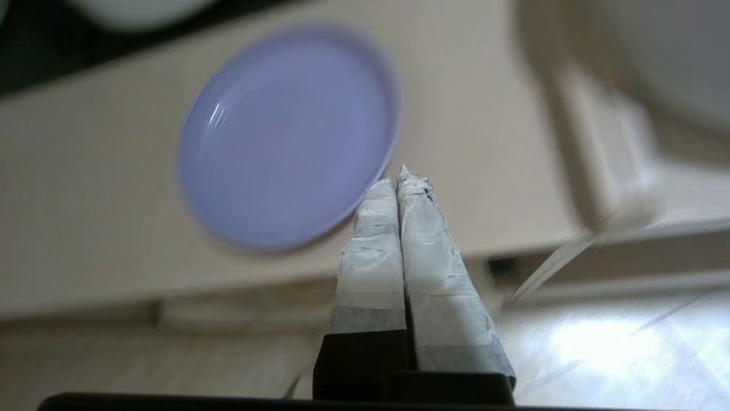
Prompt: Please verify whether the lens is less than 10 centimetres from the plate @ x=287, y=137.
Response: no

Prompt: Can you tell how far point x=548, y=124 is from the camera? A rough figure will do. Don't use digits.
Response: twenty-five centimetres

Prompt: How much distance separates the camera from point x=697, y=142? A rough figure will do. Don't use digits.
Response: twenty-two centimetres

Prompt: Need to know how much deeper point x=582, y=363 is than point x=194, y=222. A rough figure will do. Don't use digits.
Response: sixty-two centimetres

Prompt: Let me know the depth of point x=19, y=246. A rough figure will do. Don't use digits.
Response: thirty-seven centimetres

Prompt: How far into the scene is point x=320, y=192, counting from the camera? A rough figure will do. Don't use digits.
Response: twenty-nine centimetres

Prompt: Work out how far point x=224, y=95 is from the camera's viewpoint. A rough figure will do. Don't use digits.
Response: thirty-four centimetres

